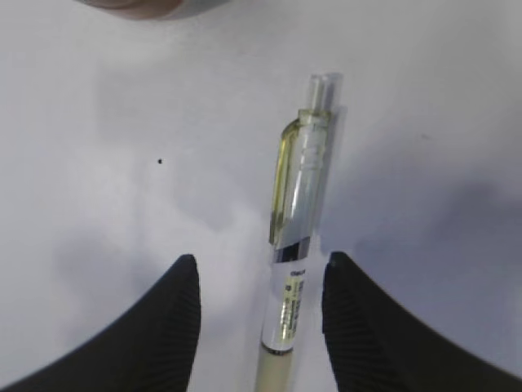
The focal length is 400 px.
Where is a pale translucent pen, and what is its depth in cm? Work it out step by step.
Location: (299, 171)
Opposite edges: (270, 231), (311, 235)
Span in pixels = sqrt((311 - 270)^2 + (235 - 231)^2) = 41 px
Physical span ≈ 1.4 cm
Distance from the camera = focal length * physical span / span in pixels = 400 * 1.4 / 41 = 13.7 cm
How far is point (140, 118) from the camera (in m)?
0.15
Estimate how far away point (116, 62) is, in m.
0.15
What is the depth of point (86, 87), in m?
0.16
